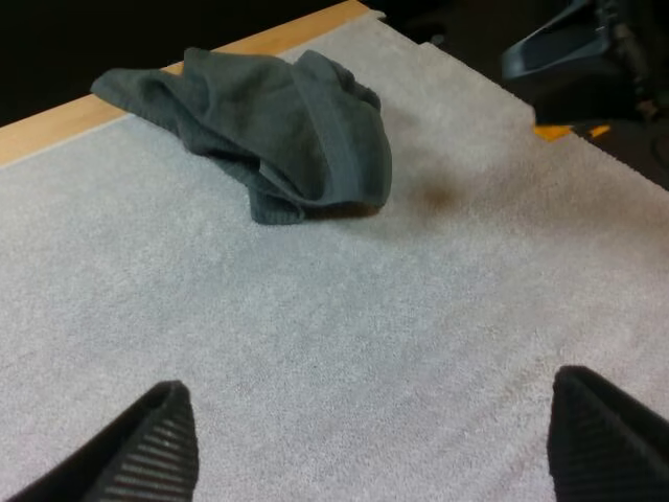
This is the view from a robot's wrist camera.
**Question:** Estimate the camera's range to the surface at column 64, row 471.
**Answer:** 74 mm

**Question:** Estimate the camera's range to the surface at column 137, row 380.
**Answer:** 455 mm

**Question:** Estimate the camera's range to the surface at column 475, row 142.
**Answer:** 668 mm

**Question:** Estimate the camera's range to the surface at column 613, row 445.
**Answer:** 83 mm

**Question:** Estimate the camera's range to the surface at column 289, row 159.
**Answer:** 577 mm

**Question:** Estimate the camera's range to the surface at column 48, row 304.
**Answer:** 487 mm

